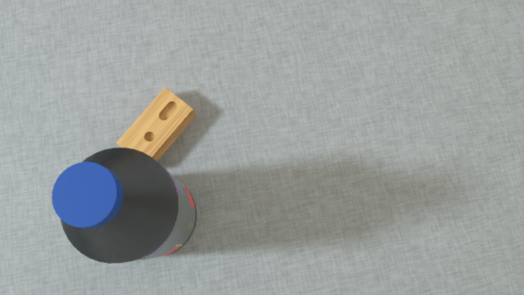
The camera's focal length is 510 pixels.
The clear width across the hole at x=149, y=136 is 0.009 m.
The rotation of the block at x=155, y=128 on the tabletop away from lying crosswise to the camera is 52°.
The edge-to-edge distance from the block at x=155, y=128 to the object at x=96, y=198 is 0.007 m.
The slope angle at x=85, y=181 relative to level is 0°.
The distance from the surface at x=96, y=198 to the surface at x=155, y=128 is 0.193 m.
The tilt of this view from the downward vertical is 10°.
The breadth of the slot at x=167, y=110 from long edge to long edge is 0.009 m.
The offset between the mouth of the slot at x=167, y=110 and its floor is 0.006 m.
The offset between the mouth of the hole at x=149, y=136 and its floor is 0.005 m.
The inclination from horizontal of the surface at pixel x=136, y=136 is 0°.
